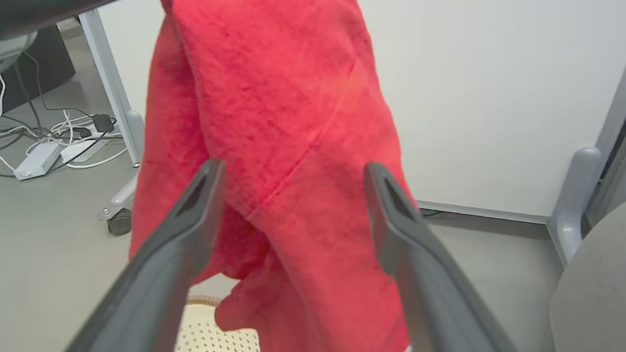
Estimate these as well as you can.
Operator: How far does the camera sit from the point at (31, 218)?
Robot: The point at (31, 218) sits about 89.0 centimetres away.
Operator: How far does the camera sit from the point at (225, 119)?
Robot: The point at (225, 119) sits about 10.4 centimetres away.
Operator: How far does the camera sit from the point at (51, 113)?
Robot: The point at (51, 113) sits about 139.8 centimetres away.
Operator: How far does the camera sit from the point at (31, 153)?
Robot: The point at (31, 153) sits about 111.2 centimetres away.
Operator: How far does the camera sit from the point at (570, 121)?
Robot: The point at (570, 121) sits about 57.8 centimetres away.
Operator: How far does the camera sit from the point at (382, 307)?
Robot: The point at (382, 307) sits about 15.0 centimetres away.
